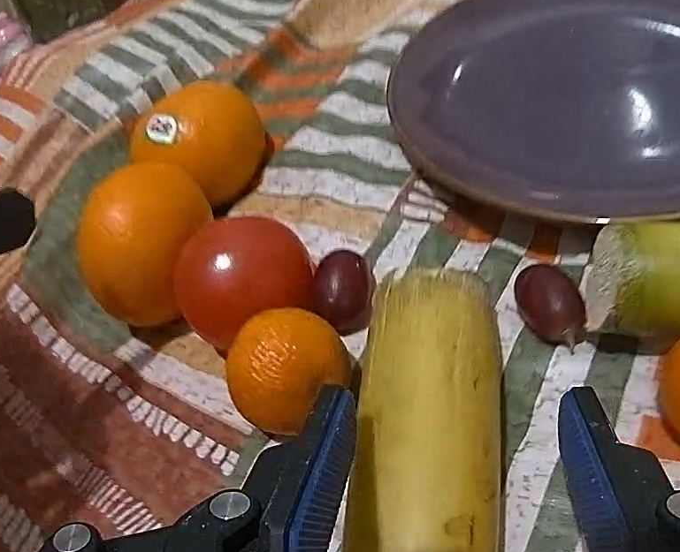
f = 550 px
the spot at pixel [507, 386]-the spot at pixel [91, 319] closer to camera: the spot at pixel [507, 386]
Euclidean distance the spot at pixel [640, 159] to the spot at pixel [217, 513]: 18.5 cm
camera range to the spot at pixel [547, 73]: 22.2 cm
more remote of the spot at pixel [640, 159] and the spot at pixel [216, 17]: the spot at pixel [216, 17]
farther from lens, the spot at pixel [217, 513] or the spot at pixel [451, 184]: the spot at pixel [451, 184]
